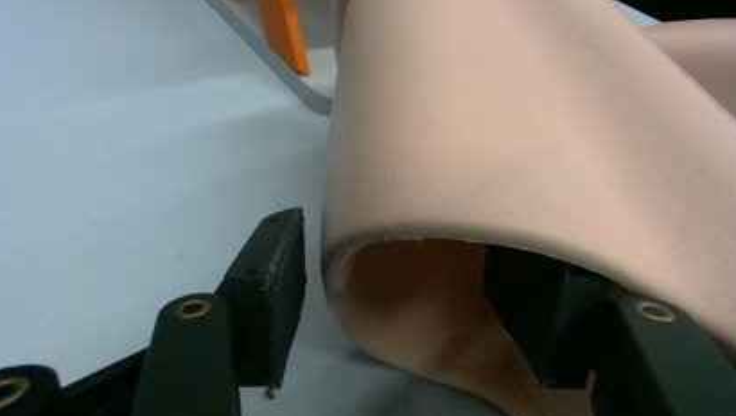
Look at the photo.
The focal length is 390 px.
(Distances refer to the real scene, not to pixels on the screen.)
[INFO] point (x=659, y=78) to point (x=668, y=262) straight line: 4.1 centimeters
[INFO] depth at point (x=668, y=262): 7.2 centimeters
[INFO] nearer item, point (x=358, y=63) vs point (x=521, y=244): point (x=521, y=244)
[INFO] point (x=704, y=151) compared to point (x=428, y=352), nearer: point (x=704, y=151)
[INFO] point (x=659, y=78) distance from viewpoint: 8.4 centimeters
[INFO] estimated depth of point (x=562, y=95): 8.6 centimeters
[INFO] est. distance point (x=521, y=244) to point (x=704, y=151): 4.4 centimeters
